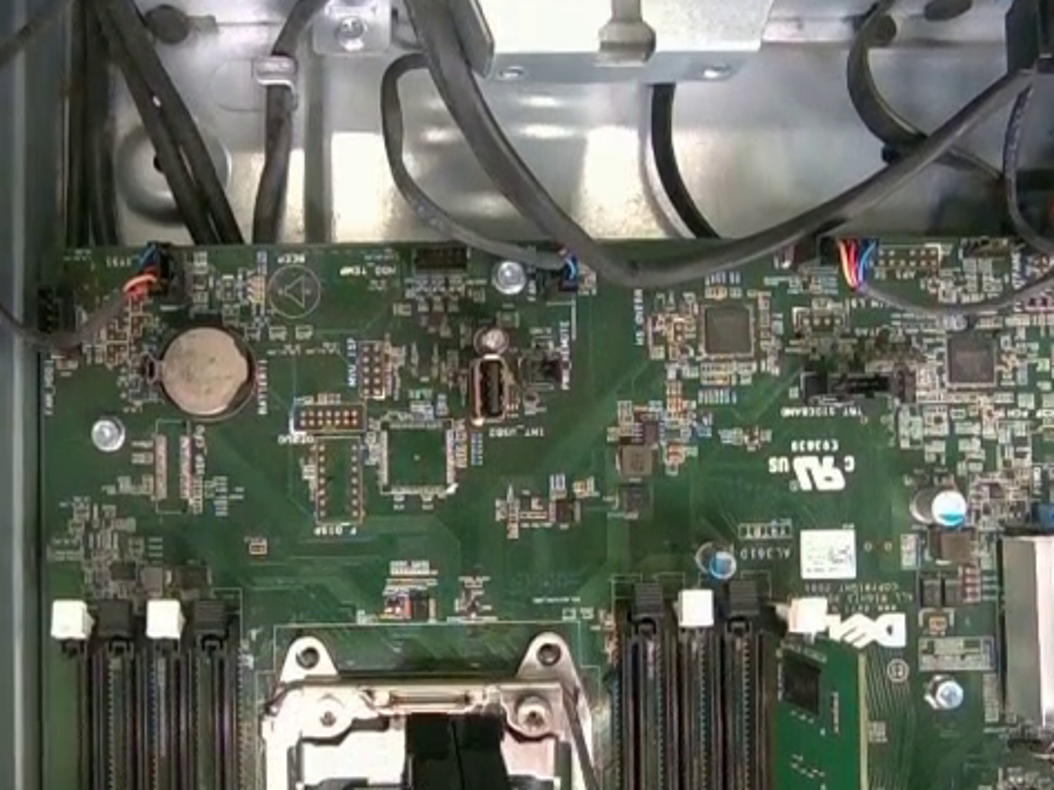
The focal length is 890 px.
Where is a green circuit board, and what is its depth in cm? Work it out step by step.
Location: (459, 466)
Endpoints: (42, 565), (998, 582)
Apparent span = √((998 - 42)² + (582 - 565)²) = 956 px
Actual span ≈ 22.5 cm
Depth = focal length × actual span / apparent span = 890 × 22.5 / 956 = 20.9 cm
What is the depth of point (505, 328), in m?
0.207
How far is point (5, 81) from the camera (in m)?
0.193
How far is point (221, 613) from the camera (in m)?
0.192
